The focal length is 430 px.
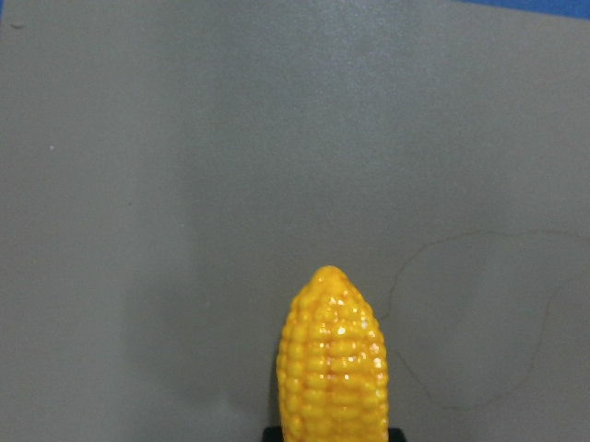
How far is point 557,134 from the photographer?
0.555ft

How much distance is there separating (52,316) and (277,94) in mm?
127

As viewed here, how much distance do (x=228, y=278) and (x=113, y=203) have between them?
0.179ft

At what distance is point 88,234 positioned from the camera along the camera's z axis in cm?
17.0

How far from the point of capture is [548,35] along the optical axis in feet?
0.554

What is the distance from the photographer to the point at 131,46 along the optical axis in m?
0.169

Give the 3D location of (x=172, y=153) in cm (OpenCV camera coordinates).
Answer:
(-4.9, -2.6, 16.9)

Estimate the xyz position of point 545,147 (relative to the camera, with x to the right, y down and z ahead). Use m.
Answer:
(0.100, -0.029, 0.169)

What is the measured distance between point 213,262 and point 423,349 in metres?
0.091

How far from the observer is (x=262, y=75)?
16.9 cm

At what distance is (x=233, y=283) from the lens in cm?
17.0

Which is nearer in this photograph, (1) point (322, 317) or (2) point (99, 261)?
(1) point (322, 317)

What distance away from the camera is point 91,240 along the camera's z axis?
0.557 ft

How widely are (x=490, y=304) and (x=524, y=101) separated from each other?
3.23 inches

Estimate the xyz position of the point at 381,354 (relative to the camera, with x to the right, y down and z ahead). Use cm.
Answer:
(2.8, 4.4, 13.8)

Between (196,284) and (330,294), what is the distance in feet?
0.187

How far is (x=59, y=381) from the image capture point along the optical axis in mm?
170

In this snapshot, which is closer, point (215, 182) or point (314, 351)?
point (314, 351)

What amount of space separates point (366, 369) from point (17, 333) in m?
0.139

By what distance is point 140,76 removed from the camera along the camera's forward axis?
0.169 m

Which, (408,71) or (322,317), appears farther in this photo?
(408,71)
